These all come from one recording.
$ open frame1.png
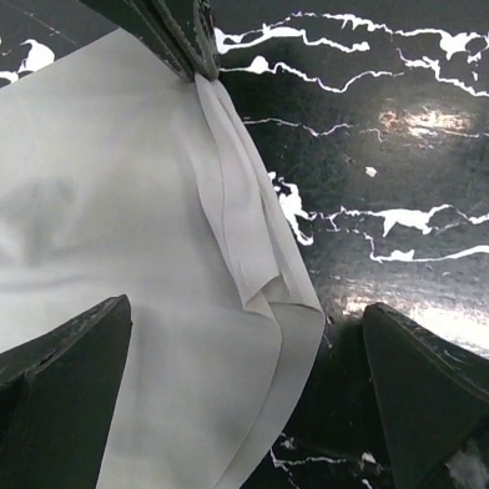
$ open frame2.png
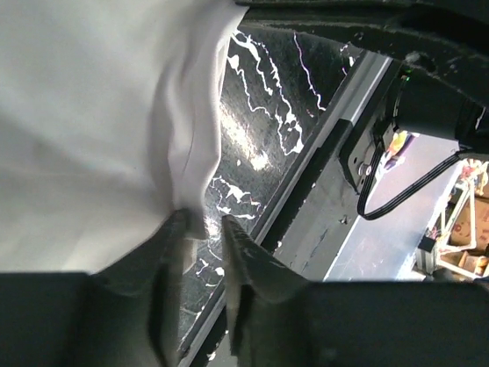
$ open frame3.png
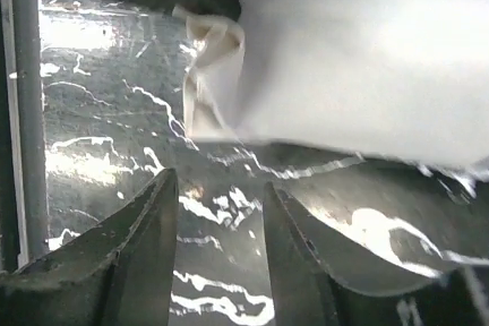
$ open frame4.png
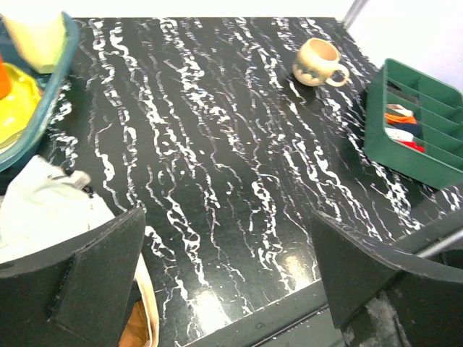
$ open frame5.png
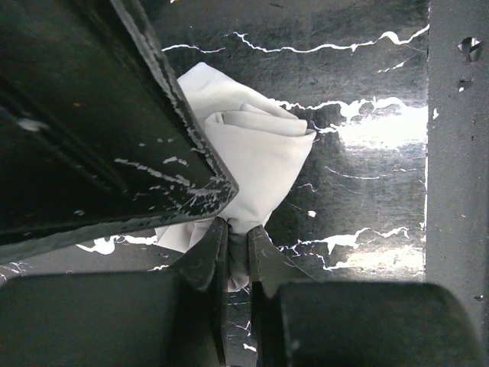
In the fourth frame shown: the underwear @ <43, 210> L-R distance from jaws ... Left: 25 cm
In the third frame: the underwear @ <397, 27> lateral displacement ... Right: 6 cm
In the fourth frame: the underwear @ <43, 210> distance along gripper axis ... 13 cm
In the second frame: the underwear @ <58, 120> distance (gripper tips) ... 7 cm
